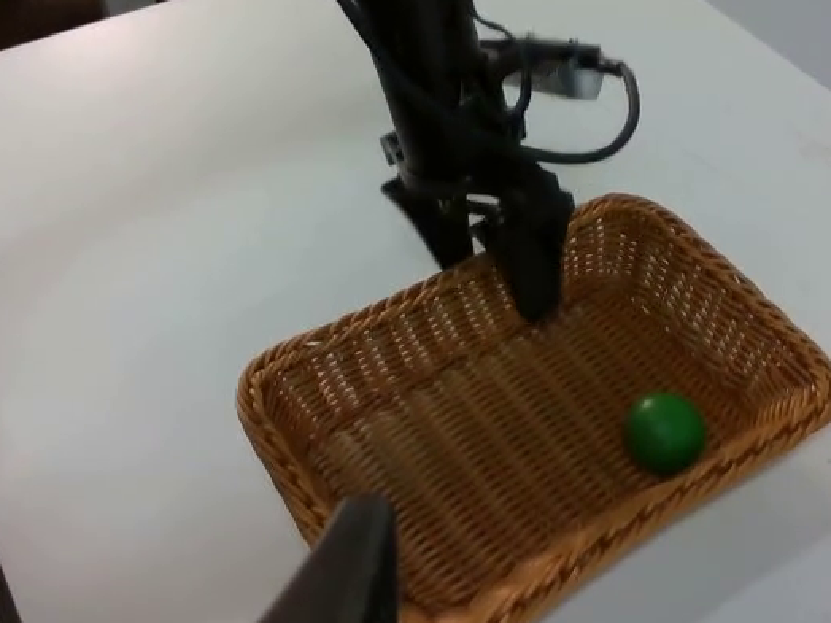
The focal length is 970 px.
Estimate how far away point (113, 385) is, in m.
0.586
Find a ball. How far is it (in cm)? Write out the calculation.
Position in the image: (668, 429)
Edge pixels: (631, 457), (696, 408)
Span in pixels = √((696 - 631)² + (457 - 408)²) = 81 px
Real span ≈ 4.5 cm
Distance from the camera = focal length · real span / span in pixels = 970 · 4.5 / 81 = 53.9 cm
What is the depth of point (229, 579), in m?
0.509
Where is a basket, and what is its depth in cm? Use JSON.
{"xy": [409, 369], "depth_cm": 57.7}
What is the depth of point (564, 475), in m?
0.545
